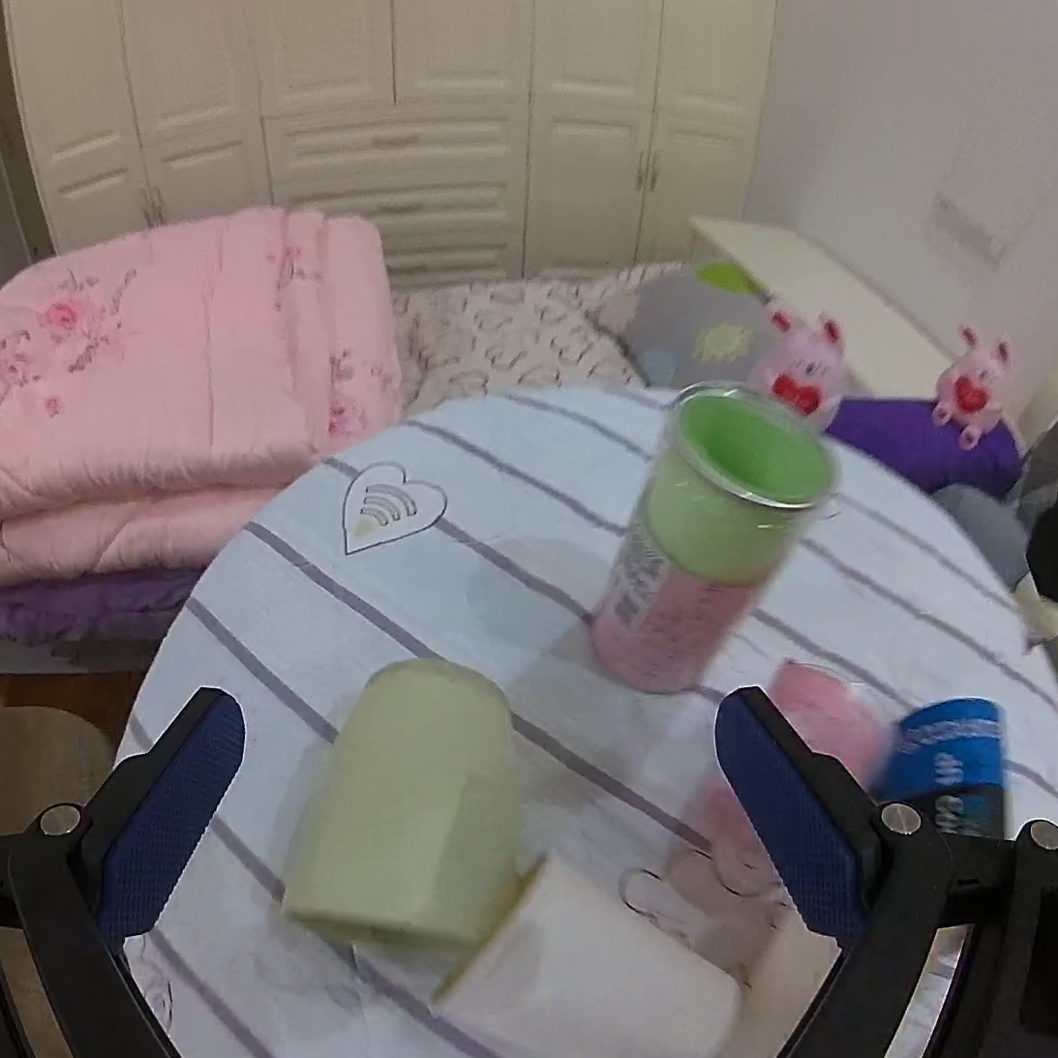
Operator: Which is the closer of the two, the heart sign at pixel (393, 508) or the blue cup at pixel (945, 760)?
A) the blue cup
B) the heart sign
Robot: A
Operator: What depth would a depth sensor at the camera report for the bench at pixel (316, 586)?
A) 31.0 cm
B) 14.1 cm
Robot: A
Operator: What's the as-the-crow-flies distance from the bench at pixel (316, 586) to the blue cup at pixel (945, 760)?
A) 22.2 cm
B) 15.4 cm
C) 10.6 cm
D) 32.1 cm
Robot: D
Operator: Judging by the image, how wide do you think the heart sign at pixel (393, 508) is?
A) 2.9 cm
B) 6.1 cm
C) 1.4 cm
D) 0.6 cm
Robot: B
